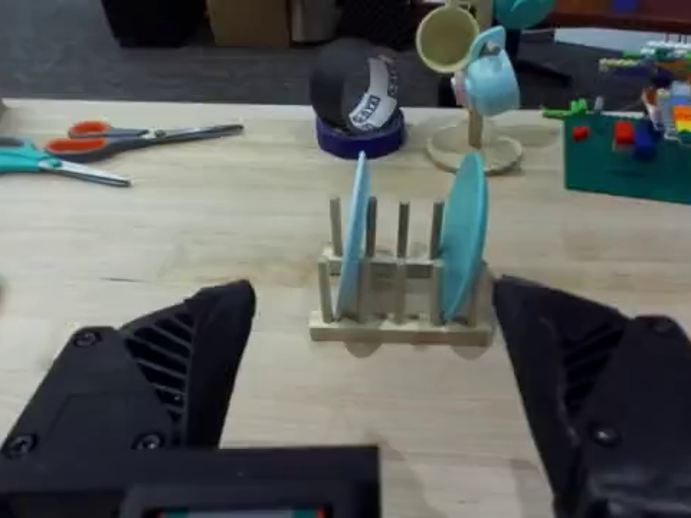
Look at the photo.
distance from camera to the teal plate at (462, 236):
33.2 cm
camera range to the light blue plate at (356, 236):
31.1 cm
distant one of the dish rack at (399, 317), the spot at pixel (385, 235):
the spot at pixel (385, 235)
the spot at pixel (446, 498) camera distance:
29.2 cm
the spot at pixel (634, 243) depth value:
43.6 cm
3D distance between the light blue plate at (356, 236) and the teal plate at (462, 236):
7.1 cm
